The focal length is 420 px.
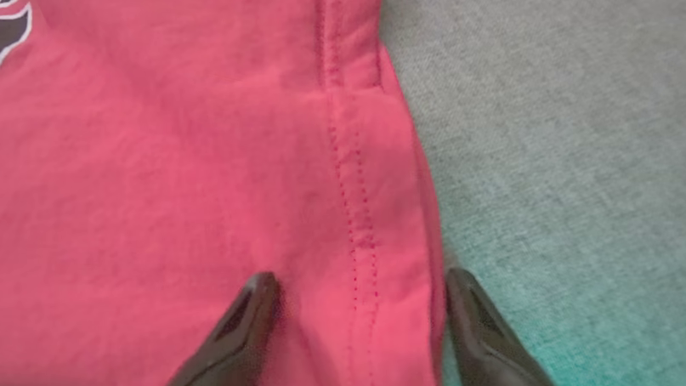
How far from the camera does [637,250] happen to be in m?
0.099

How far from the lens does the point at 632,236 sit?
101 millimetres

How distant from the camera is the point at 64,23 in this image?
14.1 centimetres

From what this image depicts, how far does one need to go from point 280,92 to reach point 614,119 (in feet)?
0.301

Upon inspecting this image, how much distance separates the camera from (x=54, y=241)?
10.9 centimetres

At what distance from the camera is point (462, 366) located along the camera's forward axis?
3.24 inches

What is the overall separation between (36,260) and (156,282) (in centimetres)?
3.4

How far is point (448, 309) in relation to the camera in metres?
0.094

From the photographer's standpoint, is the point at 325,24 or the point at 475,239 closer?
the point at 475,239

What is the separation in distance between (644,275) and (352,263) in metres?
0.070

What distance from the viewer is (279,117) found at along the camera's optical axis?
10.7 cm

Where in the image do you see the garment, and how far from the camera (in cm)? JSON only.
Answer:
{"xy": [65, 208], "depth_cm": 11.2}

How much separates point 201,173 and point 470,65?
8.5 cm

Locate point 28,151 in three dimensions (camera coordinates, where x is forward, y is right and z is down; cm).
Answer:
(12.1, -8.9, -1.2)

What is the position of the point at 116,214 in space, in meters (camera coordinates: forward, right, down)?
(0.111, -0.059, 0.006)

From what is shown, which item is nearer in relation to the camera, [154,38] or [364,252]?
[364,252]

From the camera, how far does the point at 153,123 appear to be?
0.403ft

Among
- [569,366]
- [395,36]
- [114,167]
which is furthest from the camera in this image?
[395,36]
